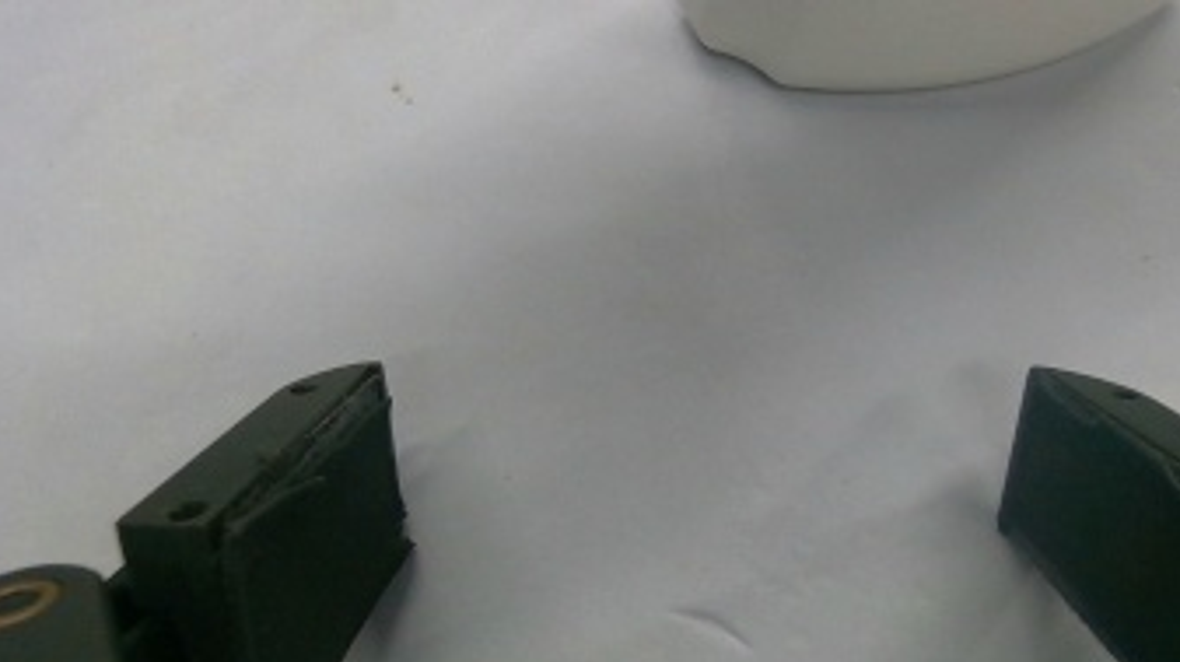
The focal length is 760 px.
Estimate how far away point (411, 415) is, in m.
0.109
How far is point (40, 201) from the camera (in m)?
0.124
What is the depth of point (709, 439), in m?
0.108
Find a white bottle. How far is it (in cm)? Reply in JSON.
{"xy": [831, 43], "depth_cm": 13.9}
